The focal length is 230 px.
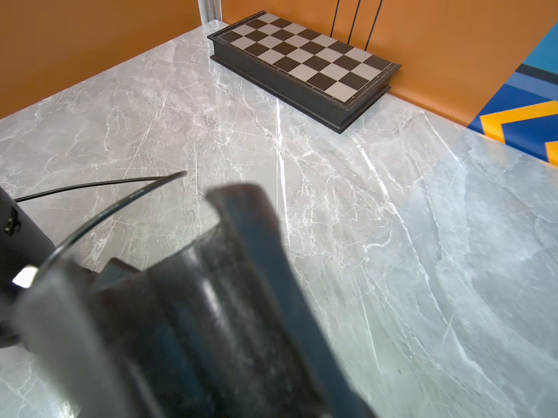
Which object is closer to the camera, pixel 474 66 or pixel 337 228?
pixel 337 228

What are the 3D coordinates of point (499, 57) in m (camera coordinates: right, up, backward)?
(0.294, 0.191, -0.354)

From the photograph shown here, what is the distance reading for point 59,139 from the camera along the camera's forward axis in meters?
0.324

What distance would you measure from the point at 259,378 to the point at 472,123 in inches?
19.67

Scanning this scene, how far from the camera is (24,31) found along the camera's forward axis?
1.116 ft

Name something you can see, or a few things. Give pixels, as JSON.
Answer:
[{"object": "black cable", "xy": [126, 203]}]

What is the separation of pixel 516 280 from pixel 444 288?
7.6 cm

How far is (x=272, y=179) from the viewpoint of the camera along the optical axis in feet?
1.028

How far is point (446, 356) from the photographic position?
0.227m

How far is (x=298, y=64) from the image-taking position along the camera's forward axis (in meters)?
0.394

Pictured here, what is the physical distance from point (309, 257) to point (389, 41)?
0.375 metres

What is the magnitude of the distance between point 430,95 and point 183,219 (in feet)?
1.453

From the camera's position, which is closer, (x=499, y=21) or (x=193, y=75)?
(x=499, y=21)

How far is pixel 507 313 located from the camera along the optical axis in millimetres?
252

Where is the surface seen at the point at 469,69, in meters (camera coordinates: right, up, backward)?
(0.276, 0.191, -0.377)

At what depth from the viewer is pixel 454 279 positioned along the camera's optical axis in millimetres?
265

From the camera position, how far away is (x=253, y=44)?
42.4 cm

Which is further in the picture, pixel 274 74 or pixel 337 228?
pixel 274 74
